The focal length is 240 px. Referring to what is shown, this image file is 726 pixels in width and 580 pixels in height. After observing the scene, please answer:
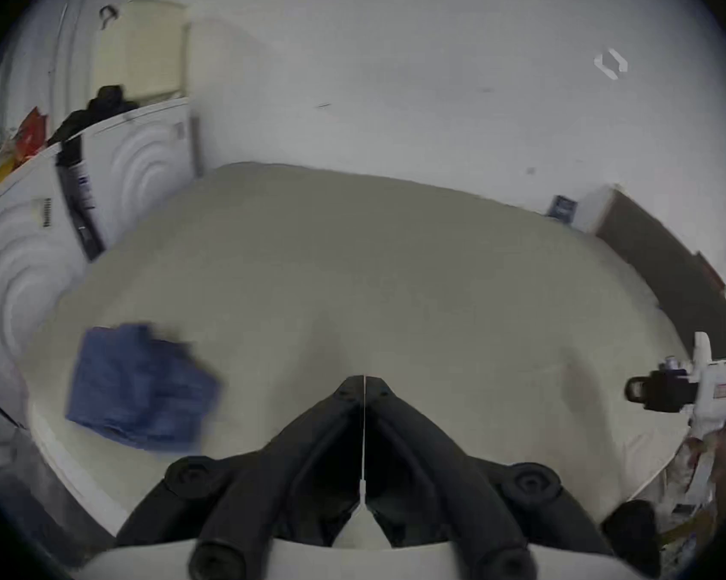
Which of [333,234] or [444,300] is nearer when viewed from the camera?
[444,300]

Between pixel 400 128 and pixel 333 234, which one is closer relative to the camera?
pixel 333 234

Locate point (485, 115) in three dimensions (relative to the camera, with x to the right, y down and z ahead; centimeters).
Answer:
(51.0, -72.3, 75.0)

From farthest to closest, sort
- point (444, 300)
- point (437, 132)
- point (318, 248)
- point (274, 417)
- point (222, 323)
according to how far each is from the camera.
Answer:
point (437, 132), point (318, 248), point (444, 300), point (222, 323), point (274, 417)

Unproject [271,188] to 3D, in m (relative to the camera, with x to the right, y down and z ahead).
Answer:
(-0.316, -0.347, 0.751)

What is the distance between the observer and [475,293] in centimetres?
46.2

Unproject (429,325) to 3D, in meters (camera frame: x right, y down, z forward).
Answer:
(0.109, 0.059, 0.388)

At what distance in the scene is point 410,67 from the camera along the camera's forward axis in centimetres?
66.1

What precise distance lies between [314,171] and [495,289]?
0.838m

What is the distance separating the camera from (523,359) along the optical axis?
1.154 ft

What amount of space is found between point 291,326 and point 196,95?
1.237 meters

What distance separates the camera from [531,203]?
990 mm

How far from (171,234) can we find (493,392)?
77.9 cm

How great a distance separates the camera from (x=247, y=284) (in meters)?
0.407

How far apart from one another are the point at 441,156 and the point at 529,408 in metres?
0.981

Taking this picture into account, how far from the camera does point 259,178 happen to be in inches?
32.29

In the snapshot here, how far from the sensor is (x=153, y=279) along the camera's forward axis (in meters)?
0.379

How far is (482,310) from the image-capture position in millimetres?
426

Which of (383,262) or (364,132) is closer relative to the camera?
(383,262)

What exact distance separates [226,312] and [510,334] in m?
0.493

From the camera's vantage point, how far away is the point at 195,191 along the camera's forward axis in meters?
0.712

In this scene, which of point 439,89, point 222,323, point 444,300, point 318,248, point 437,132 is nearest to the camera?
point 222,323

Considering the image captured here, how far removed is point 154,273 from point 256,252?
0.241 m
